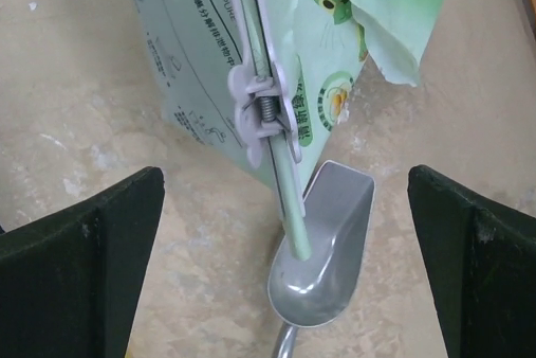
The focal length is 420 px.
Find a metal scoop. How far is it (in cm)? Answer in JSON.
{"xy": [310, 292], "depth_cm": 37.6}
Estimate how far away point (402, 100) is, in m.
0.40
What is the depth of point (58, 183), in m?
0.32
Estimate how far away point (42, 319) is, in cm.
7.7
